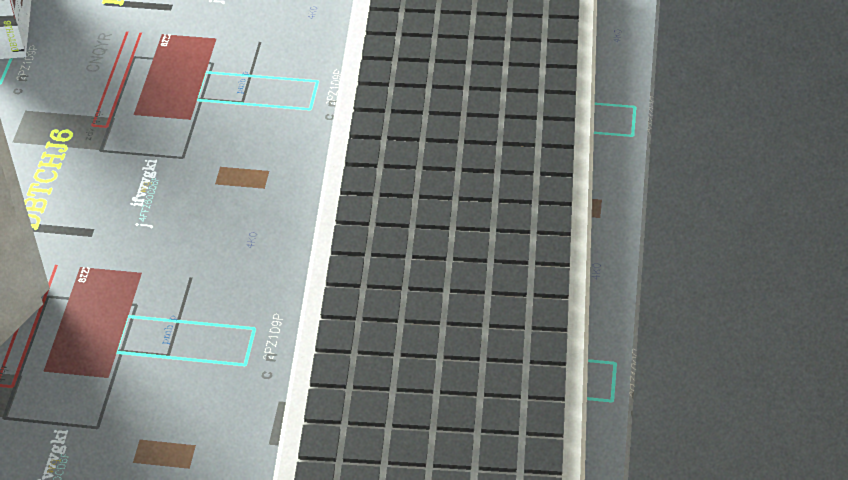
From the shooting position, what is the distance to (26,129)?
868mm

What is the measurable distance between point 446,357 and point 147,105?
0.770ft

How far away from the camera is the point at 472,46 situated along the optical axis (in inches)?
34.75

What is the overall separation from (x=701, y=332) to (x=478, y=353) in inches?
39.47

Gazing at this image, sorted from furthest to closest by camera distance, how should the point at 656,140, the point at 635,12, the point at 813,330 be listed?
the point at 656,140 → the point at 813,330 → the point at 635,12

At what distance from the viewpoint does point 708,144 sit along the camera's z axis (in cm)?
188.9

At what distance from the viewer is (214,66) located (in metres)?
0.897

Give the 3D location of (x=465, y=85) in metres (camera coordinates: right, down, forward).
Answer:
(0.021, -0.079, 0.863)

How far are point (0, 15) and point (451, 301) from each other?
0.296 m

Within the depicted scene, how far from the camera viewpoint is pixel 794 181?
72.82 inches

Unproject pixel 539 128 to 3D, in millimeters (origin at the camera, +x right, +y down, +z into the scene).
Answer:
(57, -55, 842)

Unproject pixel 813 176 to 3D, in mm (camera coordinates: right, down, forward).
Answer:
(425, -69, 1854)

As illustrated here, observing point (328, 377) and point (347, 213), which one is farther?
point (347, 213)

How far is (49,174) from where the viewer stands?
33.35 inches

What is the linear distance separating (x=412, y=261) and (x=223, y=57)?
18.9cm

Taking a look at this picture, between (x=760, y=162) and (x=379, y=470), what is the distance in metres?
1.238

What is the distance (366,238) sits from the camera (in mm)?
793

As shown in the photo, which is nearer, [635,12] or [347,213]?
[347,213]

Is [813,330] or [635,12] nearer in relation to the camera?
[635,12]

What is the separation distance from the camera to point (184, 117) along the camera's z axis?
872mm

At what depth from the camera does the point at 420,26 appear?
0.889m

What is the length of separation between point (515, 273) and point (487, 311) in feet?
0.078

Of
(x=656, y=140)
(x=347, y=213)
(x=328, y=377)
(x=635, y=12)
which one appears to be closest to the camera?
(x=328, y=377)
